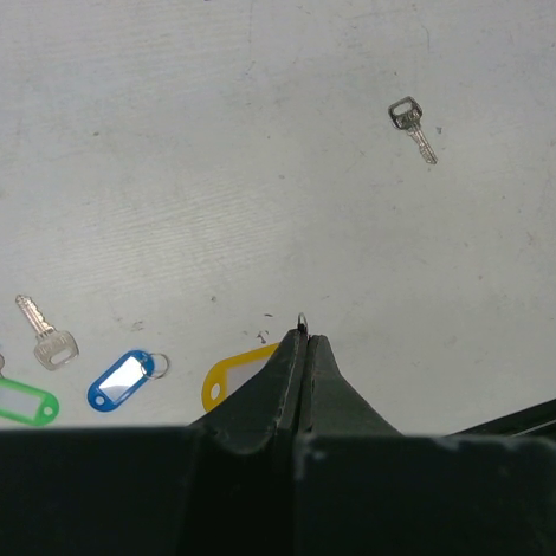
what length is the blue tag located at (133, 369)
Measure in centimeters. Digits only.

5.1

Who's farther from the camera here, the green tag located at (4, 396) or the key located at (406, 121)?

key

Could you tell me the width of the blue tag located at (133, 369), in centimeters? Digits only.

2.2

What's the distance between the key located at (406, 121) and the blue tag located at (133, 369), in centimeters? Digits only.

25.9

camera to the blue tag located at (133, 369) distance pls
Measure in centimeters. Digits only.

30.7

